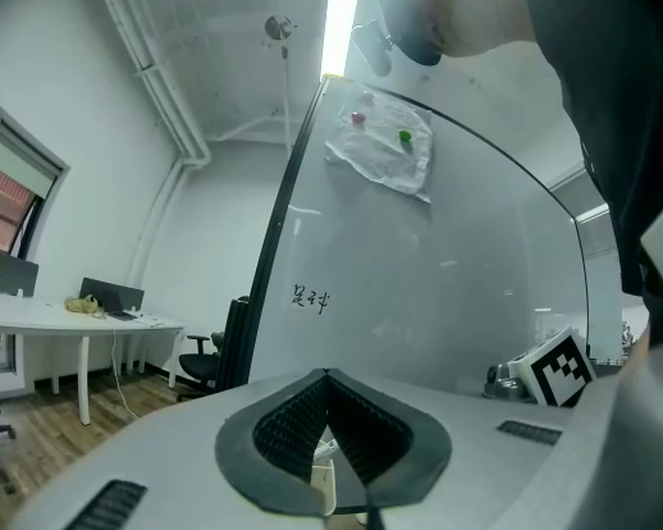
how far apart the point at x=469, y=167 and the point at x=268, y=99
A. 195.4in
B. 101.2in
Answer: B.
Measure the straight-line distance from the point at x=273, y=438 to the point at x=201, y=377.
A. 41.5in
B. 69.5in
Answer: B.
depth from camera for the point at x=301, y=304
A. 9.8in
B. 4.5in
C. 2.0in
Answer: A.
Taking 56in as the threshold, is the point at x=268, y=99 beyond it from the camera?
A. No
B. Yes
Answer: B.
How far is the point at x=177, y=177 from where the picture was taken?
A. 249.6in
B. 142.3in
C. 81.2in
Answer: C.
